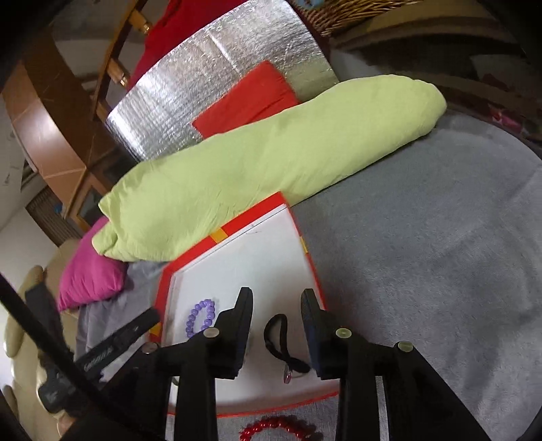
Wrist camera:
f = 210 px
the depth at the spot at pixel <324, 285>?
19.8 centimetres.
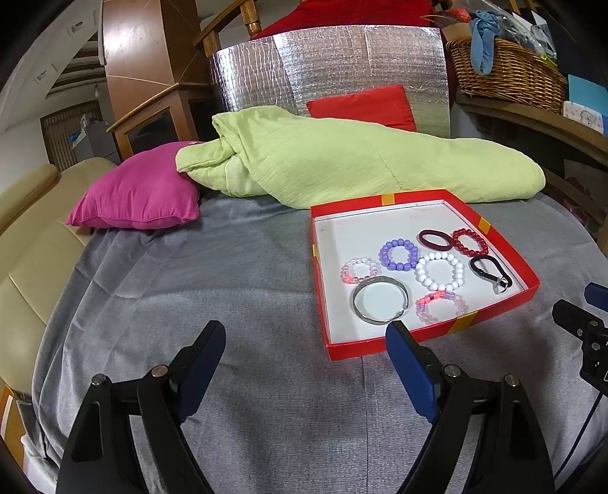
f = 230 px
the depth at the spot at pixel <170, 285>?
35.0 centimetres.
